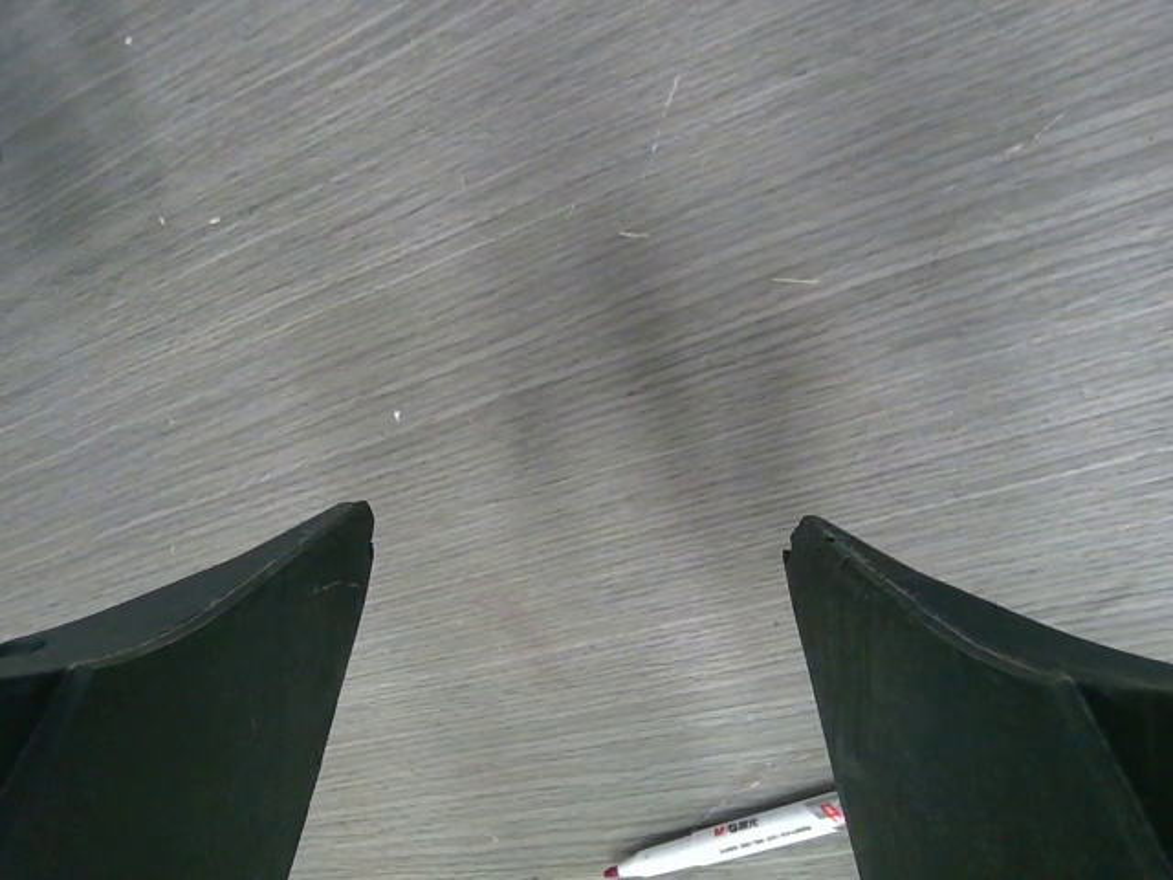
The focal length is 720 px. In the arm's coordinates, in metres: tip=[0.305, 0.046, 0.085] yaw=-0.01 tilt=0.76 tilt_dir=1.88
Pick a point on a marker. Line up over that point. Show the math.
Marker: pixel (734, 844)
Where the gripper would land: (646, 463)
Error right in the picture ≈ 0.032 m
Error up in the picture ≈ -0.119 m
Picture right, in the arm's axes = (cos(yaw), sin(yaw)) = (cos(-0.01), sin(-0.01)) = (1.000, -0.010)
Picture up, in the arm's axes = (-sin(yaw), cos(yaw)) = (0.010, 1.000)
Move = error right · picture right + error up · picture up = 0.032 · (1.000, -0.010) + (-0.119) · (0.010, 1.000) = (0.031, -0.119) m
Target = tip + move = (0.305, 0.046) + (0.031, -0.119) = (0.336, -0.073) m
Distance to move = √(0.031² + (-0.119)²) = 0.123 m
Already lined up (within 0.02 m)? 0.123 ≥ 0.02, so no
